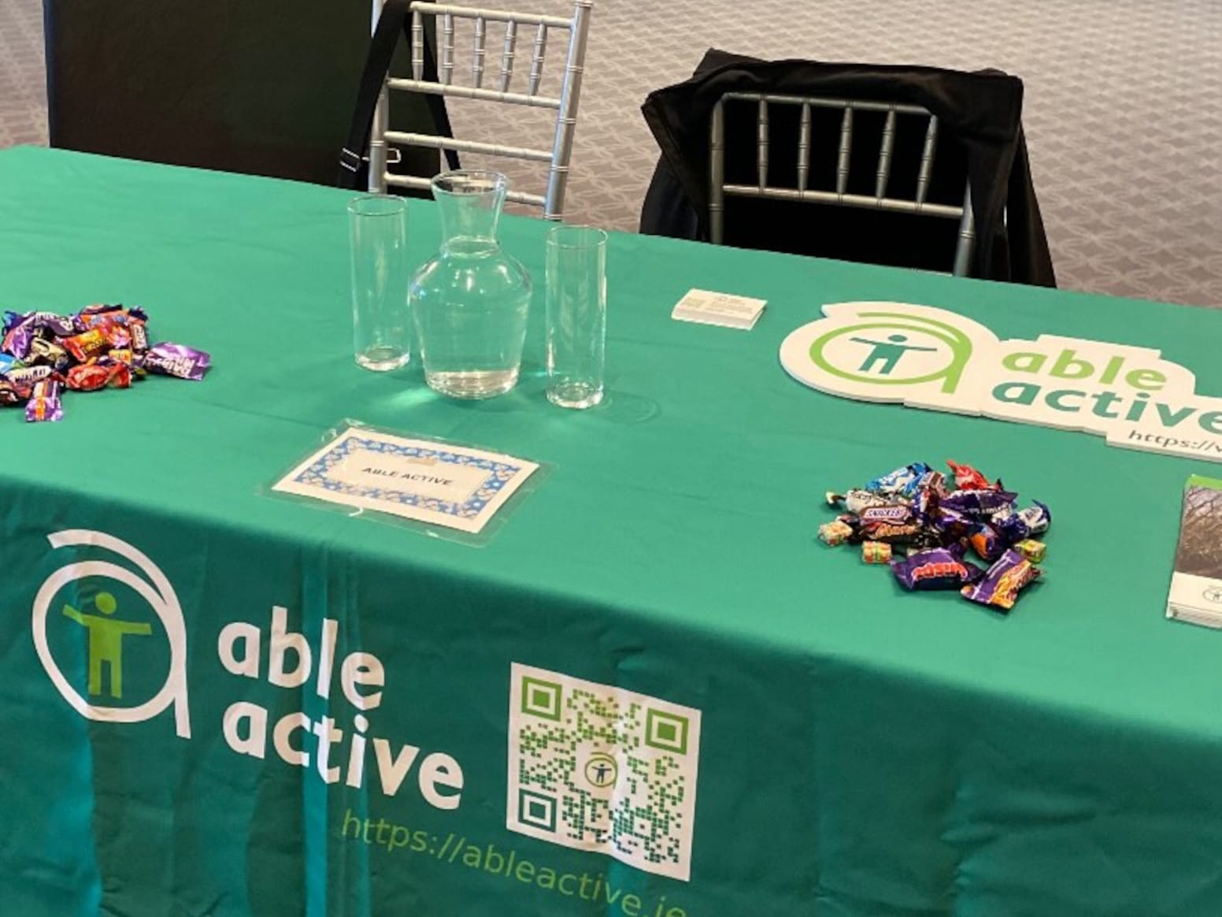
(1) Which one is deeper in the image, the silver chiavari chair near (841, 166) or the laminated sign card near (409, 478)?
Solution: silver chiavari chair
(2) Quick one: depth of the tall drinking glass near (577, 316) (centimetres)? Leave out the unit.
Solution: 191.6
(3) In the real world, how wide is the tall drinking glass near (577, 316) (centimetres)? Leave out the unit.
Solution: 5.5
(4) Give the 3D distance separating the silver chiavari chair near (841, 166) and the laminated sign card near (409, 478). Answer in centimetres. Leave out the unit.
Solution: 108.8
